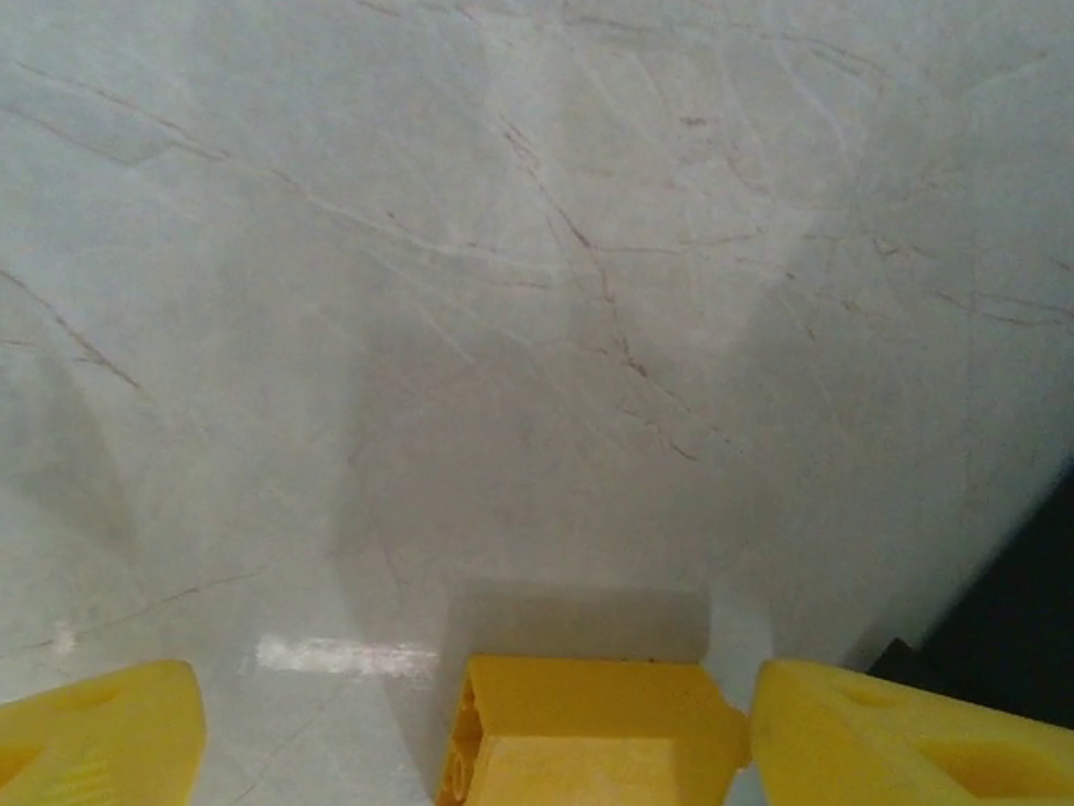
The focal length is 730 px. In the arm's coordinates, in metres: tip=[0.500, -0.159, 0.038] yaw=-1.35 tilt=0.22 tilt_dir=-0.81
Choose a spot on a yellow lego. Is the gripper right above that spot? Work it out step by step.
Yellow lego: pixel (578, 764)
Going straight down, the gripper lands at: (461, 645)
Error right in the image ≈ 0.014 m
Error up in the image ≈ -0.012 m
Image right, in the arm's axes = (cos(yaw), sin(yaw)) = (cos(-1.35), sin(-1.35)) = (0.219, -0.976)
Image up, in the arm's axes = (-sin(yaw), cos(yaw)) = (0.976, 0.219)
Move = error right × image right + error up × image up = 0.014 × (0.219, -0.976) + (-0.012) × (0.976, 0.219) = (-0.009, -0.016) m
New position = tip + move = (0.500, -0.159) + (-0.009, -0.016) = (0.491, -0.175) m
Distance to move = √((-0.009)² + (-0.016)²) = 0.018 m
Lined up (within 0.02 m)? 0.018 < 0.02, so yes
